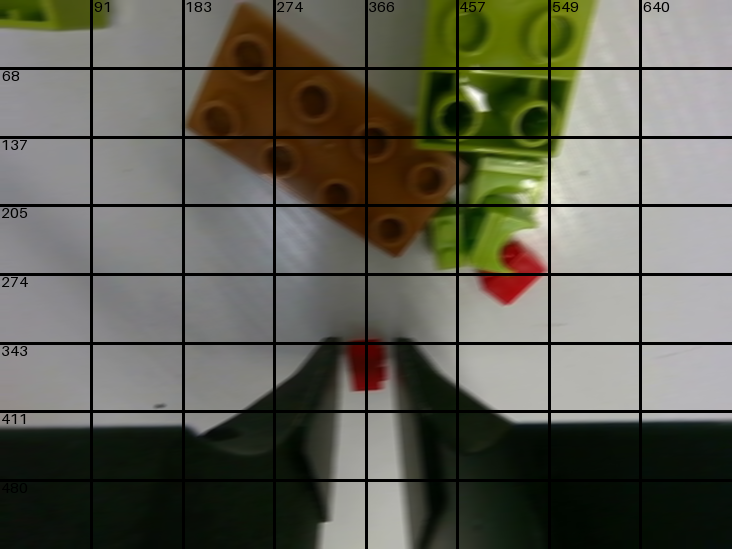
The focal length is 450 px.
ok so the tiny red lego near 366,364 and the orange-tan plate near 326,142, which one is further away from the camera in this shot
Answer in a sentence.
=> From the camera's viewpoint, the farther of the tiny red lego near 366,364 and the orange-tan plate near 326,142 is the tiny red lego.
